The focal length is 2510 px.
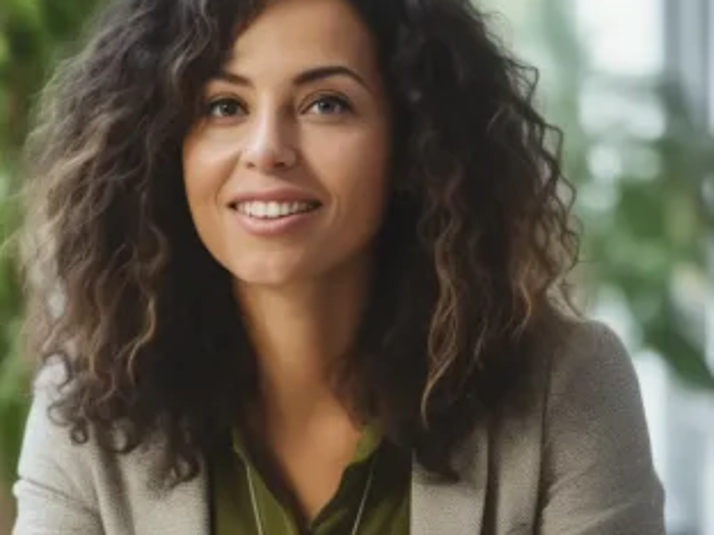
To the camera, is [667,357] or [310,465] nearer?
[310,465]

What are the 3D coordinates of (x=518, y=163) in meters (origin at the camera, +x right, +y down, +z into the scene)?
(0.15, -0.10, 2.42)

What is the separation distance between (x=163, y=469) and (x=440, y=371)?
0.27m

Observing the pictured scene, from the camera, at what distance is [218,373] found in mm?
2387

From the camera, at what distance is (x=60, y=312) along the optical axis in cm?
247

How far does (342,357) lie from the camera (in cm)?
239

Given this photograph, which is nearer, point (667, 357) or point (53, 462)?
point (53, 462)

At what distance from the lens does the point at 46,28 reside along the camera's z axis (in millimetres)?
3497

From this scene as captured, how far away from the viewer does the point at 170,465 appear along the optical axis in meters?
2.32

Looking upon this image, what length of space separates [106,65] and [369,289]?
33cm

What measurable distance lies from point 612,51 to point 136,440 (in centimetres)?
501

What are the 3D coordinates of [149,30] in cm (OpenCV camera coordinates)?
(-20, -23, 239)

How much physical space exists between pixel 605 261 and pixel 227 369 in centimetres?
374

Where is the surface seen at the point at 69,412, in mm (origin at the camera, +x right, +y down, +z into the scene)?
(-272, 138, 2370)

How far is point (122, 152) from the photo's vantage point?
2404 mm

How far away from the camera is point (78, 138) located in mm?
2452

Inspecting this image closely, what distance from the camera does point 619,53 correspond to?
7225 millimetres

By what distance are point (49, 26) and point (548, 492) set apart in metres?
1.45

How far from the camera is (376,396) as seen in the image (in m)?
2.34

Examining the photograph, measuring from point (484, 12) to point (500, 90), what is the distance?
4.1 inches
